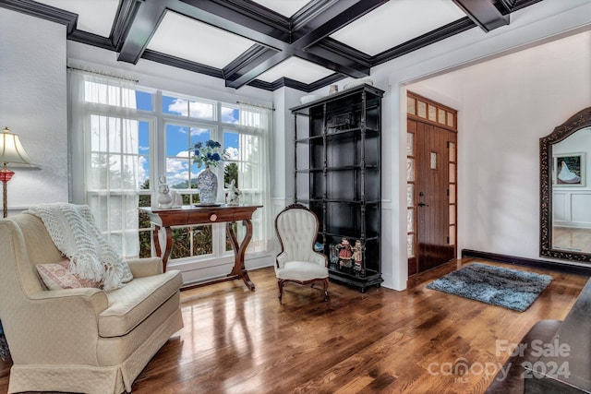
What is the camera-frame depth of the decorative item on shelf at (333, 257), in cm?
384.4
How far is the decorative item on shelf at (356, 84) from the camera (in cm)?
340.8
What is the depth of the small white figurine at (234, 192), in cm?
357.6
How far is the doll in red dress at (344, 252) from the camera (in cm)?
360.5
